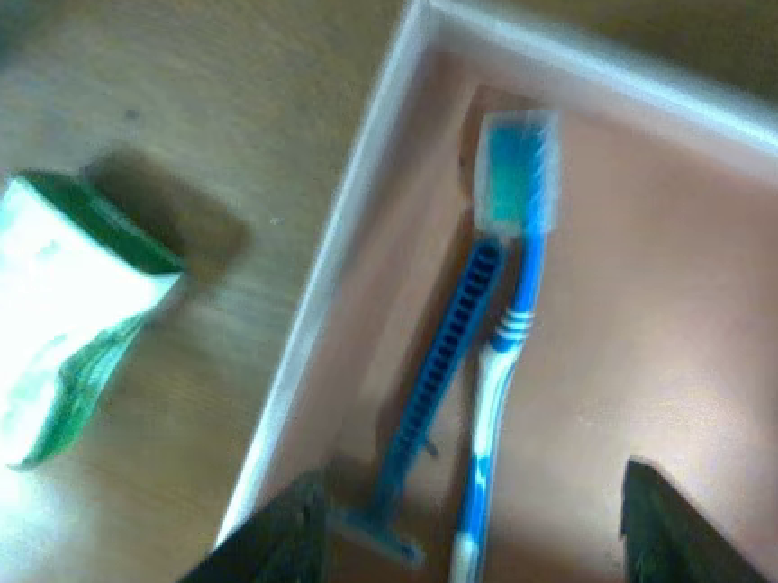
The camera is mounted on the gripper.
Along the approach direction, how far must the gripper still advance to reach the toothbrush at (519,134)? ~11.4 cm
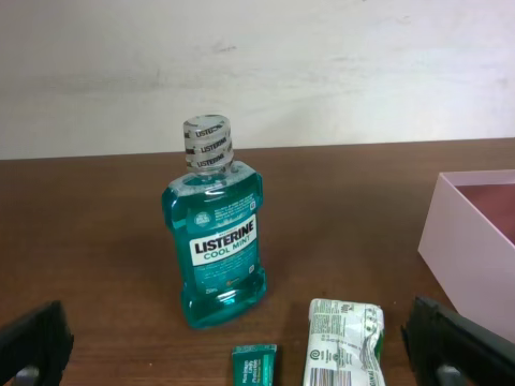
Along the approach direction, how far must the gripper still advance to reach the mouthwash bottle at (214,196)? ~14.2 cm
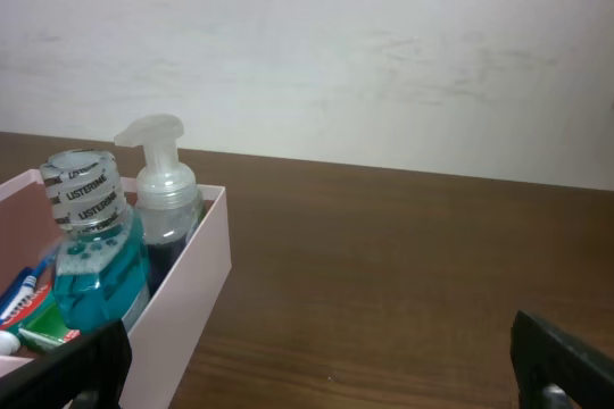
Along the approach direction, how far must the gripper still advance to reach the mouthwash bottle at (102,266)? ~7.1 cm
